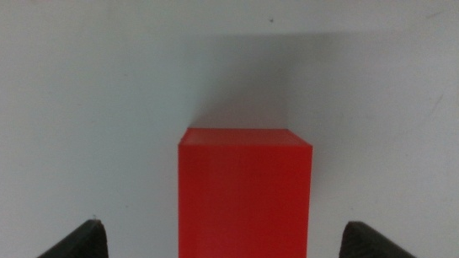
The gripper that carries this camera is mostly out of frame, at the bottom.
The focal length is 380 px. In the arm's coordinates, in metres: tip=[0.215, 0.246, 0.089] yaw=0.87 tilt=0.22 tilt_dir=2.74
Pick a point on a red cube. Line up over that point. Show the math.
Red cube: at (242, 201)
Going straight down, the gripper lands at: (222, 221)
Offset right in the picture ≈ 0.007 m
Offset up in the picture ≈ 0.009 m
Picture right, in the arm's axes = (cos(yaw), sin(yaw)) = (cos(0.87), sin(0.87)) = (0.645, 0.764)
Picture up, in the arm's axes = (-sin(yaw), cos(yaw)) = (-0.764, 0.645)
Move = offset right × picture right + offset up × picture up = 0.007 × (0.645, 0.764) + 0.009 × (-0.764, 0.645) = (-0.002, 0.011) m
Goal = tip + move = (0.215, 0.246) + (-0.002, 0.011) = (0.213, 0.257) m
Length of the move = √((-0.002)² + 0.011²) = 0.011 m
Already lined up (within 0.02 m)? 0.011 < 0.02, so yes
